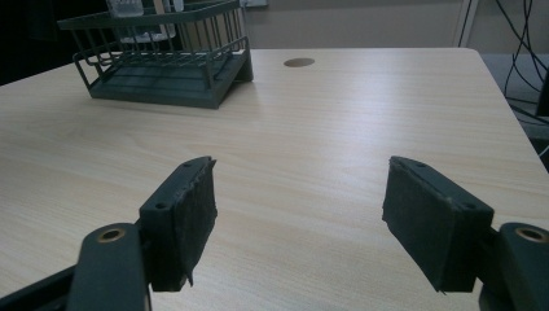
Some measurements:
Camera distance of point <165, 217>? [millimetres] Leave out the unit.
64
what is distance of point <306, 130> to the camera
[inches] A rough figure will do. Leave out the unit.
11
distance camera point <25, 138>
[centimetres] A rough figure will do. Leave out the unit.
33
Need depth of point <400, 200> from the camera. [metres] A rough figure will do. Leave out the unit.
0.09
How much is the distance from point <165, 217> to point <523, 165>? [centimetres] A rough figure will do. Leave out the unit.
26
